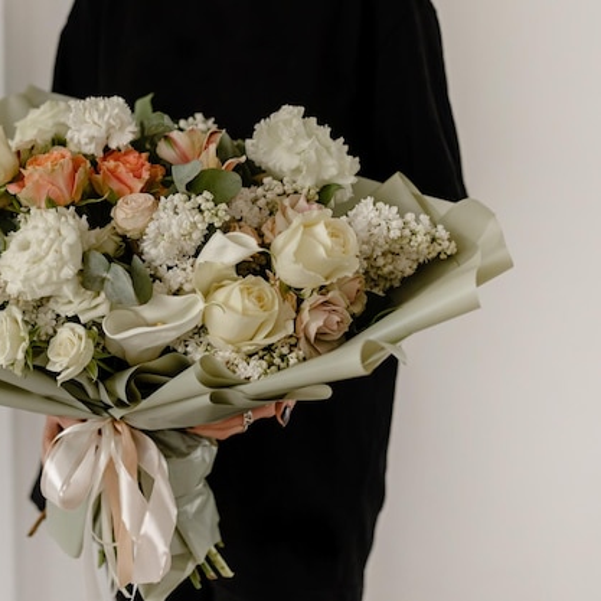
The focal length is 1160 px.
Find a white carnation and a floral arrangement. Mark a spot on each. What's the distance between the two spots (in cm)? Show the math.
White carnation: pixel (301, 150), depth ≈ 83.7 cm
Floral arrangement: pixel (141, 239), depth ≈ 81.7 cm
Offset in the image plane ≈ 13.3 cm
Depth offset = 83.7 - 81.7 = 2.0 cm
Distance = √(offset in the image plane² + depth offset²) = √(13.3² + 2.0²) = 13.4 cm
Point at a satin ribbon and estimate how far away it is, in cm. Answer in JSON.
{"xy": [117, 493], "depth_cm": 89.4}
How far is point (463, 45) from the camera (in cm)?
110.8
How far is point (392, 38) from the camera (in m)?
1.006
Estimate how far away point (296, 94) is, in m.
1.039
